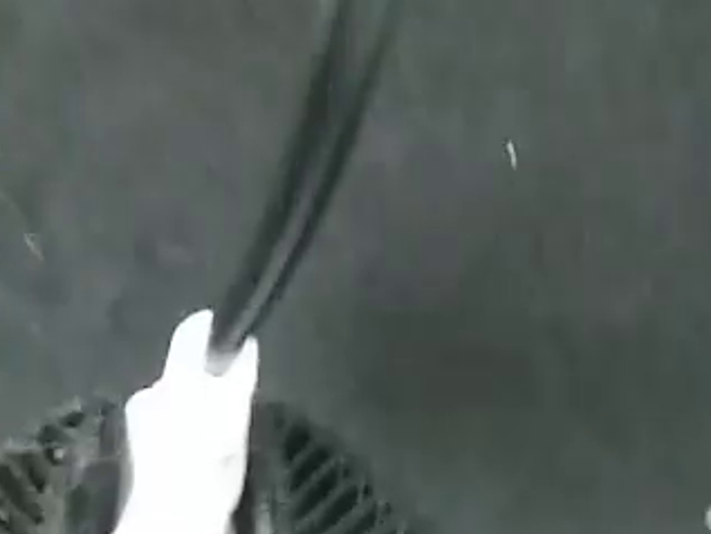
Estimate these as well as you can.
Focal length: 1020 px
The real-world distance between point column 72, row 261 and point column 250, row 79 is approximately 0.041 m.
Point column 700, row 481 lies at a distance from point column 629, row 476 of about 0.013 m.
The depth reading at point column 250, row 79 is 0.162 m.
